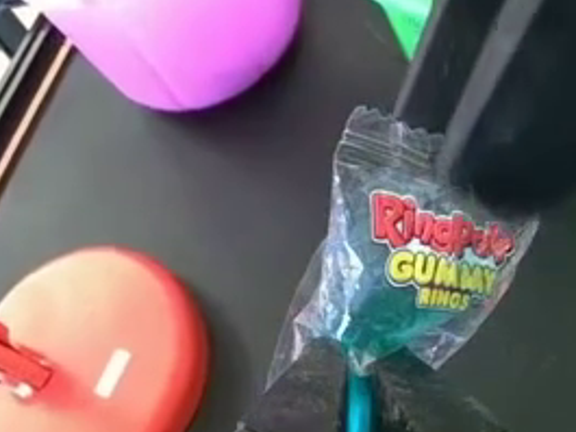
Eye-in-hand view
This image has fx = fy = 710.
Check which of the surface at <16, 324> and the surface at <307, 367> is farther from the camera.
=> surface at <16, 324>
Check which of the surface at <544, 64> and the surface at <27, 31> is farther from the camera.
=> surface at <27, 31>
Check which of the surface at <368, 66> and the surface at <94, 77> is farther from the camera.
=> surface at <94, 77>
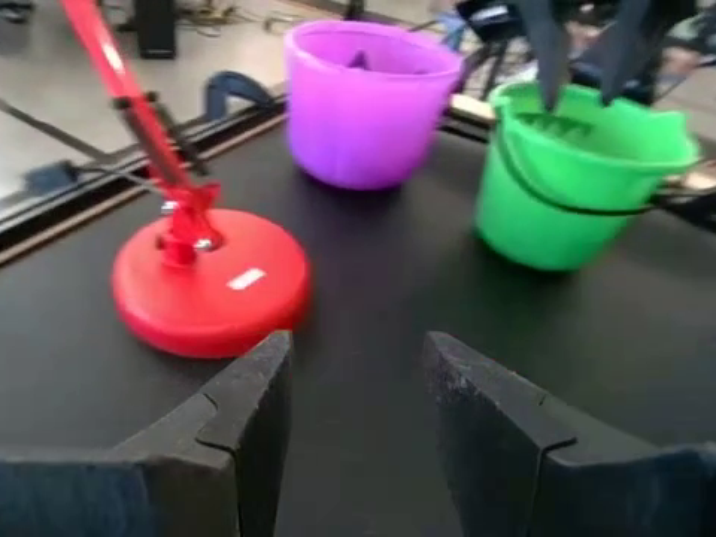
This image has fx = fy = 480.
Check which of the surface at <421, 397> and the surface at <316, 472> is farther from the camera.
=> surface at <421, 397>
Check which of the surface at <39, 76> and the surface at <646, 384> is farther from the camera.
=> surface at <39, 76>
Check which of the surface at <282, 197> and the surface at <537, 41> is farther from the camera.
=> surface at <282, 197>
